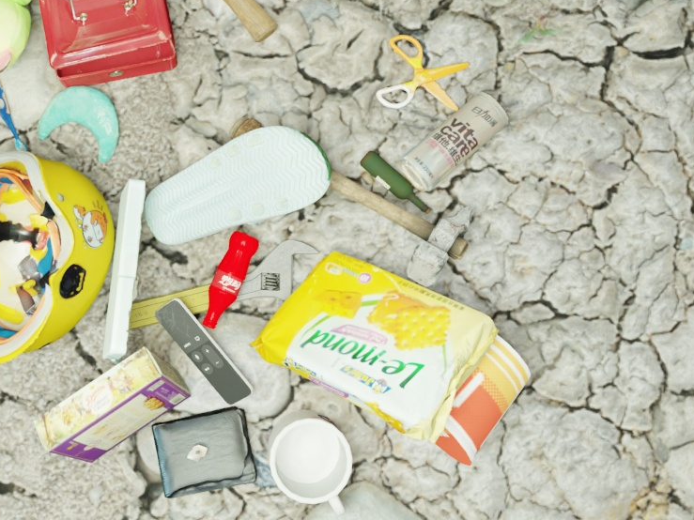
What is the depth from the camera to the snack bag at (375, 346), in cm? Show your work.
Opposite edges: (292, 292), (462, 384)
Physical size across the view: about 21.6 cm
Apparent size = sqrt((462 - 292)^2 + (384 - 292)^2) = 193 px
Focal length: about 860 px
Distance = focal length * physical size / apparent size = 860 * 21.6 / 193 = 96.2 cm
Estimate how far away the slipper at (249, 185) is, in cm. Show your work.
Opposite edges: (144, 208), (325, 156)
Physical size across the view: about 22.6 cm
Apparent size = sqrt((325 - 144)^2 + (208 - 156)^2) = 188 px
Distance = focal length * physical size / apparent size = 860 * 22.6 / 188 = 103.4 cm
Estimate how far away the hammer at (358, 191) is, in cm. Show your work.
Opposite edges: (235, 124), (466, 250)
Physical size across the view: about 31.6 cm
Apparent size = sqrt((466 - 235)^2 + (250 - 124)^2) = 263 px
Distance = focal length * physical size / apparent size = 860 * 31.6 / 263 = 103.3 cm
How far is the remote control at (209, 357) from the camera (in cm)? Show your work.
Opposite edges: (165, 304), (244, 398)
Physical size across the view: about 14.8 cm
Apparent size = sqrt((244 - 165)^2 + (398 - 304)^2) = 123 px
Distance = focal length * physical size / apparent size = 860 * 14.8 / 123 = 103.5 cm
